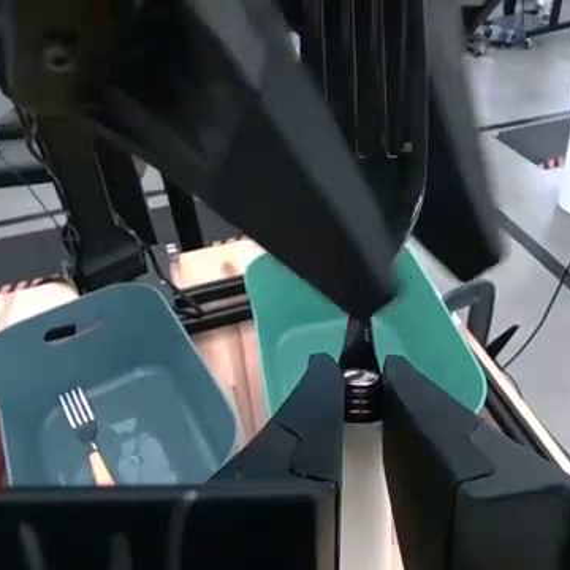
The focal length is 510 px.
[request] Where is the black fork at [380, 129] vertically relative to where my hand is pointing, in the wrist camera image, in inches? Leave out the unit. Positive means up.
[reply] 1.9
[request] If I wanted my jaws lined up with the black fork at [380, 129], how far would I slide sideways, in inches? Leave out the unit. Positive means left.
[reply] -0.1
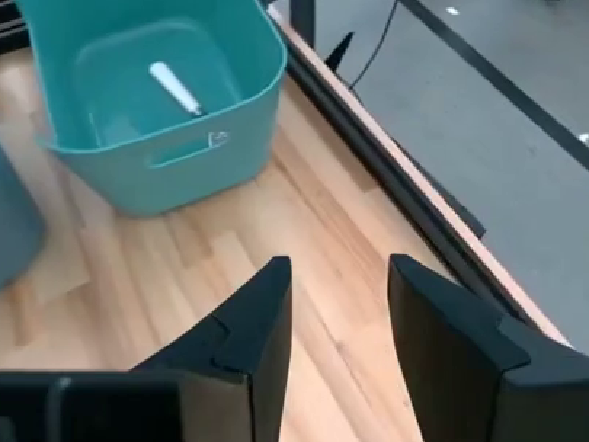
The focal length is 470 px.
[request] If I wanted my jaws lined up with the white fork at [176, 87], how far would I slide sideways, in inches? Leave out the unit. Use signs: + is left.
[reply] 5.4
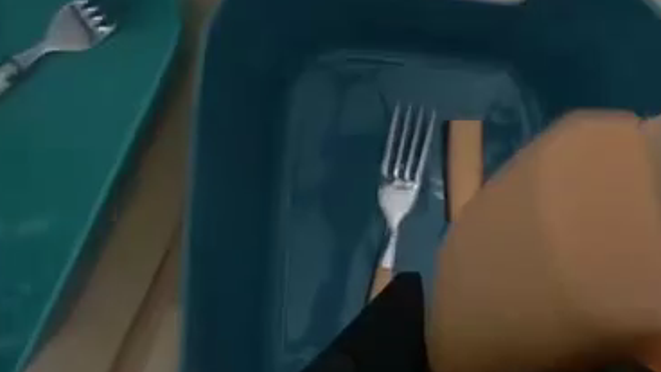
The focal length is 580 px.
[request] If I wanted my jaws lined up with the orange-handled fork at [550, 265], how far would I slide sideways, in inches? Leave out the unit. Use signs: + is left.
[reply] -0.2
